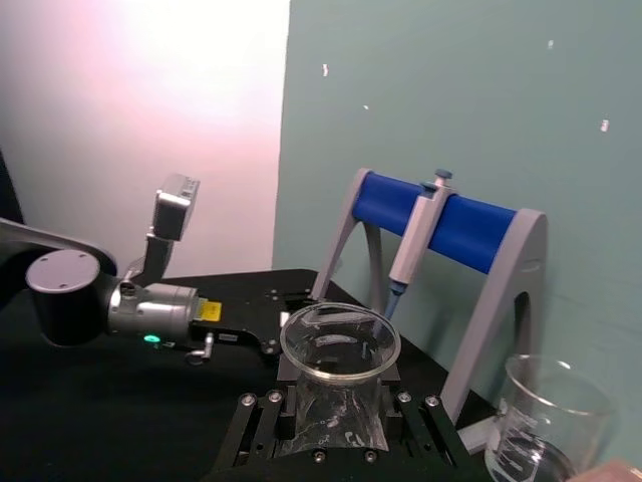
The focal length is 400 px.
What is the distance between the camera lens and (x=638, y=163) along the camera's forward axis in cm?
36.7

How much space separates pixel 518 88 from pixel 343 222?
0.286 meters

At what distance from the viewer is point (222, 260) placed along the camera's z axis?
45.94 inches

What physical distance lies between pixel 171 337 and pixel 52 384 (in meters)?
0.201

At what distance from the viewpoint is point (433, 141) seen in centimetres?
59.7

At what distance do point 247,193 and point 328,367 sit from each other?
994mm

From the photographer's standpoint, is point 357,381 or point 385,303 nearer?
point 357,381

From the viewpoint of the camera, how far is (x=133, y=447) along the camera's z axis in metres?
0.390

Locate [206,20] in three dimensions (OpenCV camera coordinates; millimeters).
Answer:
(-269, -528, 937)

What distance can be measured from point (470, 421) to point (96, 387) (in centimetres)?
45.6

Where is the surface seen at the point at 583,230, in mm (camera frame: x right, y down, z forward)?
(280, -11, 414)

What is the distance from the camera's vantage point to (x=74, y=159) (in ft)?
3.064

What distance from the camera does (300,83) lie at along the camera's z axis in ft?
3.226

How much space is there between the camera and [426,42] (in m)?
0.602

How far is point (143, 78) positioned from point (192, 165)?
229mm

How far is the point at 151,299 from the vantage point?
1.242 ft

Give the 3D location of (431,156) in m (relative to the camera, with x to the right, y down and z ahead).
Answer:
(0.173, -0.130, 0.603)

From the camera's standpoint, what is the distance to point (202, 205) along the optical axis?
3.566 feet

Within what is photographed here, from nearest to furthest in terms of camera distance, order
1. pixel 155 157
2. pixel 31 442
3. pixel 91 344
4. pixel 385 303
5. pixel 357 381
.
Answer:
pixel 357 381 → pixel 31 442 → pixel 91 344 → pixel 385 303 → pixel 155 157

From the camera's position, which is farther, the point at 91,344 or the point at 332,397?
the point at 91,344

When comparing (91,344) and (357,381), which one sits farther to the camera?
(91,344)

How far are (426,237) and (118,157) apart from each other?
83.1 cm

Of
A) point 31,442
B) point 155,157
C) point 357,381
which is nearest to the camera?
point 357,381
